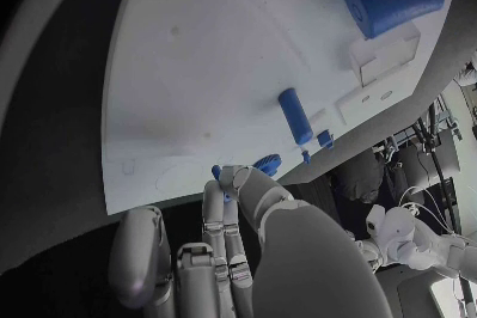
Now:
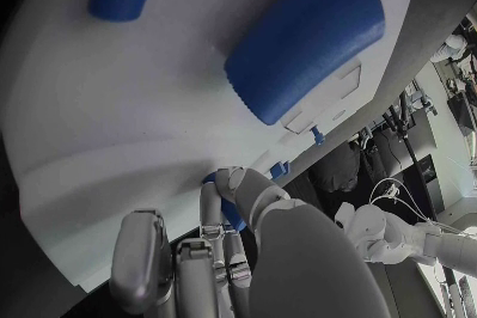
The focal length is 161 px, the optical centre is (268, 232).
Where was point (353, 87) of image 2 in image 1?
[410, 58]
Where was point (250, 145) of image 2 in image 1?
[318, 88]
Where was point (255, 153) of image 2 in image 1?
[316, 103]
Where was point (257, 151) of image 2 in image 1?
[319, 101]
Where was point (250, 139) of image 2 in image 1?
[321, 80]
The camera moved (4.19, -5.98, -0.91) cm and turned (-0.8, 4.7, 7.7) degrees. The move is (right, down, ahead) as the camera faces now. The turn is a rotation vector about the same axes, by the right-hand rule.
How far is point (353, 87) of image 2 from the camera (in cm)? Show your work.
Match in image 1: (410, 58)
Lens distortion: too large to triangulate
Depth by eye ≈ 10.0 cm
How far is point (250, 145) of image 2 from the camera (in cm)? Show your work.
Match in image 1: (318, 88)
Lens distortion: too large to triangulate
Depth by eye ≈ 14.9 cm
